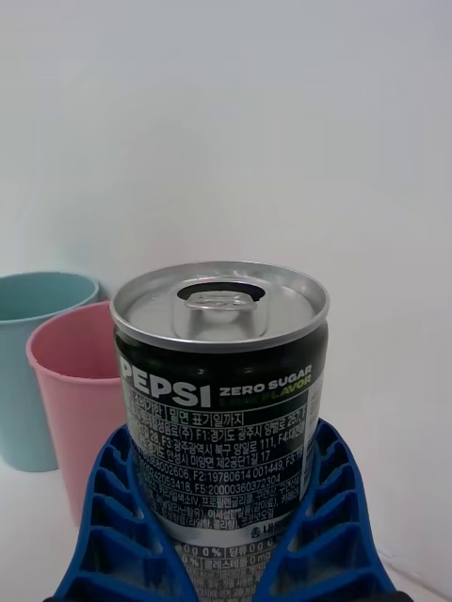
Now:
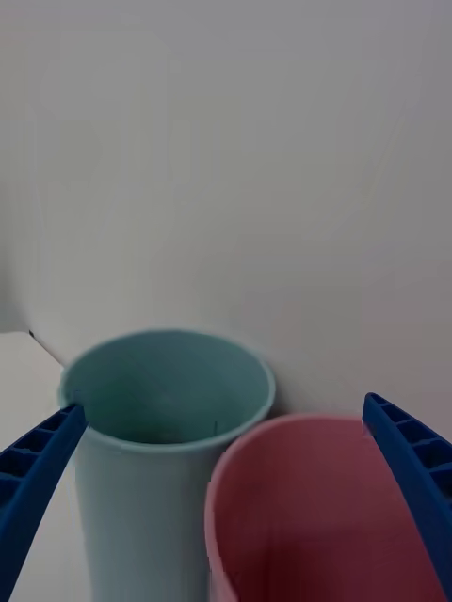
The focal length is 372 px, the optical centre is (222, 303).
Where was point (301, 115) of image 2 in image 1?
[85, 123]
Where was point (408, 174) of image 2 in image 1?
[136, 155]
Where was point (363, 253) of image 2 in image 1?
[127, 202]
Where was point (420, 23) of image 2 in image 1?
[125, 75]
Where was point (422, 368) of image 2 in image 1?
[161, 263]
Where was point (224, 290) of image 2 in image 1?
[67, 239]
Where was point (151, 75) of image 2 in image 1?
out of view
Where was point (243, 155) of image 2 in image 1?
[61, 149]
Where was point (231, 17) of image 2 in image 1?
[38, 59]
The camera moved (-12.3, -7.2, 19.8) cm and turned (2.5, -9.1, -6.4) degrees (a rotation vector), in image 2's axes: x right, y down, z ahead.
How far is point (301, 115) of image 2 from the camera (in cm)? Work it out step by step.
In image 1: (85, 123)
Lens distortion: small
Corrected for the turn = (85, 123) rotated by (-2.5, 9.1, 6.4) degrees = (169, 139)
Parallax in x = 169 - 301 = -132 px
Pixels from centre = 169 - 222 = -53 px
Depth = (focal length · move right - pixels from centre · move ahead) / parallax = (372 · (-12.3) - (-53) · 19.8) / (-132) = (-4575.6 - (-1049.4)) / (-132) = -3526.2 / (-132) = 26.7 cm
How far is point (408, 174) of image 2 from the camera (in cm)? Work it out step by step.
In image 1: (136, 155)
Lens distortion: small
Corrected for the turn = (136, 155) rotated by (-2.5, 9.1, 6.4) degrees = (213, 171)
Parallax in x = 213 - 408 = -195 px
Pixels from centre = 213 - 222 = -9 px
Depth = (focal length · move right - pixels from centre · move ahead) / parallax = (372 · (-12.3) - (-9) · 19.8) / (-195) = (-4575.6 - (-178.2)) / (-195) = -4397.4 / (-195) = 22.6 cm
